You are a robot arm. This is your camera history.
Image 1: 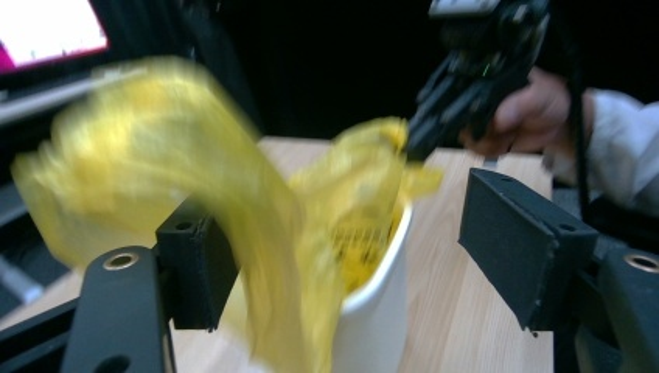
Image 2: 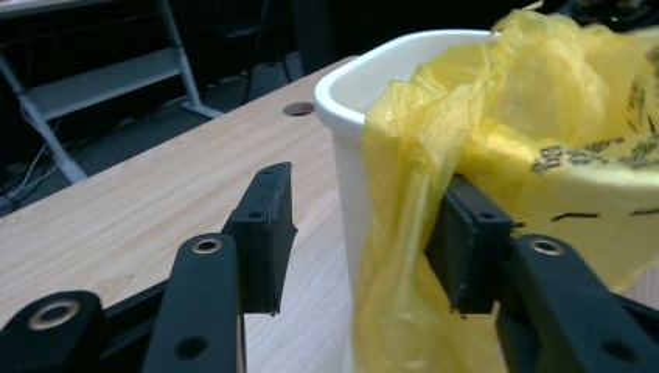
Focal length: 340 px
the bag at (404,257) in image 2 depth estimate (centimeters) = 9.0
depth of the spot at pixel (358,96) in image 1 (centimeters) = 134.2
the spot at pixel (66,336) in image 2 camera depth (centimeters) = 5.2
